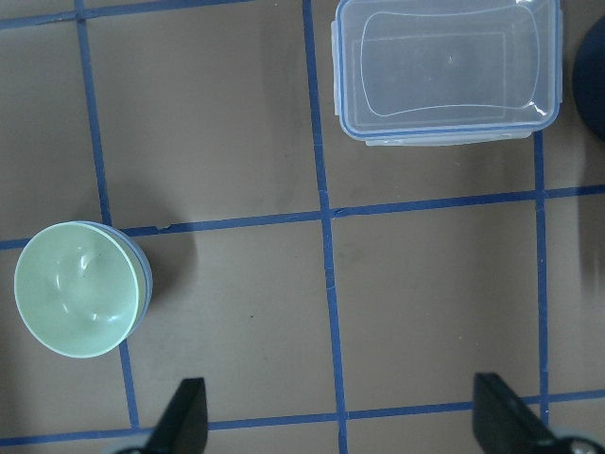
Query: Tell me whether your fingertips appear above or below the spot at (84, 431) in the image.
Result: above
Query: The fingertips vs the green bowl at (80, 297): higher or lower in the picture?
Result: lower
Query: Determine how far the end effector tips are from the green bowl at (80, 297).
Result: approx. 423 mm
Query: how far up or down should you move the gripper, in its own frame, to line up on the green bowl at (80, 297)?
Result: 58 mm down
